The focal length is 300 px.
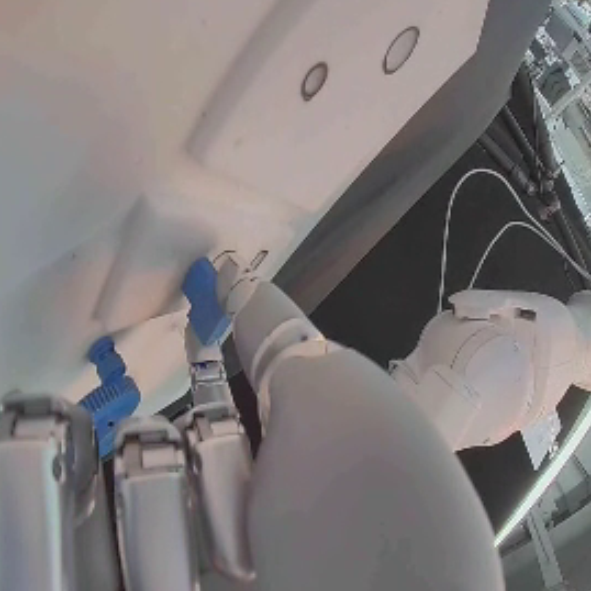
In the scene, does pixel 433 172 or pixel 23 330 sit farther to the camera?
pixel 433 172

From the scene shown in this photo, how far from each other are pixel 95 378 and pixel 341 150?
173 millimetres

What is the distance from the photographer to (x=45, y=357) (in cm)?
9.4

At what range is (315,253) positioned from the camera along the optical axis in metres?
0.320

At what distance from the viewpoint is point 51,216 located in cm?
6.6

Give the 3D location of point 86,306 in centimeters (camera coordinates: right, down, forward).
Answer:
(-8.3, 0.0, 10.2)

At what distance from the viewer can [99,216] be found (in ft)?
0.268

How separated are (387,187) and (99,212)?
12.05 inches

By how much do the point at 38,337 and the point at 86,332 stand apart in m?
0.026

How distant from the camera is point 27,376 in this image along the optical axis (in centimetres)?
9.0

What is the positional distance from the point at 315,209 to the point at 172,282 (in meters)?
0.108

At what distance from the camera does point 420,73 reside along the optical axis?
0.159m

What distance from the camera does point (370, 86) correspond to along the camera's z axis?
0.136 meters

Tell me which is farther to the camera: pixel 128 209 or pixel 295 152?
pixel 295 152

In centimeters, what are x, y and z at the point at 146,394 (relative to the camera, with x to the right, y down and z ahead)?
(-12.8, 6.3, 22.7)

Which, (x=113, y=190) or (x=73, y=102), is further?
(x=113, y=190)

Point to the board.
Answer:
[97, 77]

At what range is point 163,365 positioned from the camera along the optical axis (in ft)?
0.709
